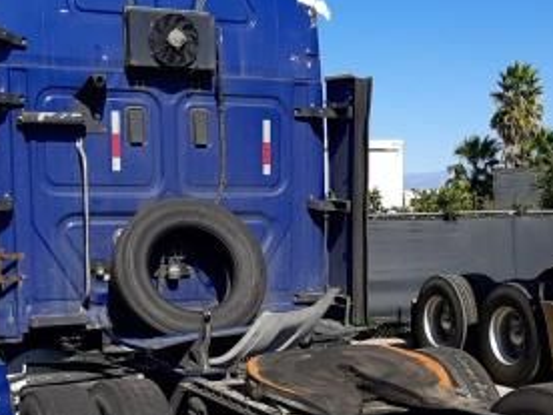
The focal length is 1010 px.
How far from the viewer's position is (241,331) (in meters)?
5.84

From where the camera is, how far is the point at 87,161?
6.10 m

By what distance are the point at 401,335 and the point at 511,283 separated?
3.13 metres

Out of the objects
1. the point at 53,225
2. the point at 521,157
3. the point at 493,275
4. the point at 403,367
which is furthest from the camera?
the point at 521,157

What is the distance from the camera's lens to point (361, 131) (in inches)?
254

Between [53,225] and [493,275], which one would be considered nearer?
[53,225]

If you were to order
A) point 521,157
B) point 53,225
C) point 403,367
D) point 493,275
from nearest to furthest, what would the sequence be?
1. point 403,367
2. point 53,225
3. point 493,275
4. point 521,157

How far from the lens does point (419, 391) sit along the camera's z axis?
15.5 ft

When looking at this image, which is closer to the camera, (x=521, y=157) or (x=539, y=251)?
(x=539, y=251)

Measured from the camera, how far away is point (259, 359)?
524 cm

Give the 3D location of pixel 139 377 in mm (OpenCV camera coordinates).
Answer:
(-740, 916, 5359)

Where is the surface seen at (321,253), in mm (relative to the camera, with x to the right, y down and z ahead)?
(300, 309, 6705)

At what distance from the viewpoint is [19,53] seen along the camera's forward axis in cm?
595

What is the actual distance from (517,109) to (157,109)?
3979cm

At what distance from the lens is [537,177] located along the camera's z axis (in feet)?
101

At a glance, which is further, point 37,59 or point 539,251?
point 539,251

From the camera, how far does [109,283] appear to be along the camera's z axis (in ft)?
20.0

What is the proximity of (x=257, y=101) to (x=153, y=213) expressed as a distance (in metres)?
1.10

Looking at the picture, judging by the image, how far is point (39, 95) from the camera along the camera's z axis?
5995mm

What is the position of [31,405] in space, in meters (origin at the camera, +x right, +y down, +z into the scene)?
(-1.28, 1.03, 5.18)

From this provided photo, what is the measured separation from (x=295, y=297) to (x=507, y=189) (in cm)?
2500

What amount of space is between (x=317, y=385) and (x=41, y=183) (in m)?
2.25

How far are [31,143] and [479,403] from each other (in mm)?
3017
